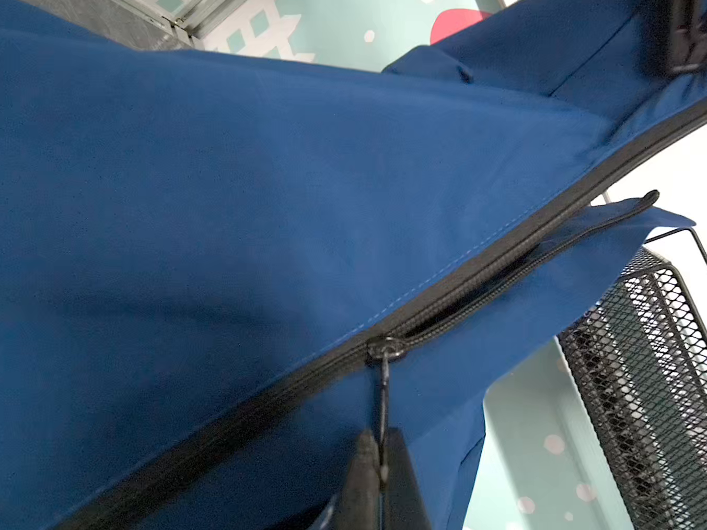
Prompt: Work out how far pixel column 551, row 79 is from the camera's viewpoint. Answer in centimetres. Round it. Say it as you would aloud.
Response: fourteen centimetres

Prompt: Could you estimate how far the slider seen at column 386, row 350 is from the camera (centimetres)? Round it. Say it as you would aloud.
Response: eleven centimetres

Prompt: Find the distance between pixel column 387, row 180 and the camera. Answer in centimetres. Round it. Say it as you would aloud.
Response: eleven centimetres

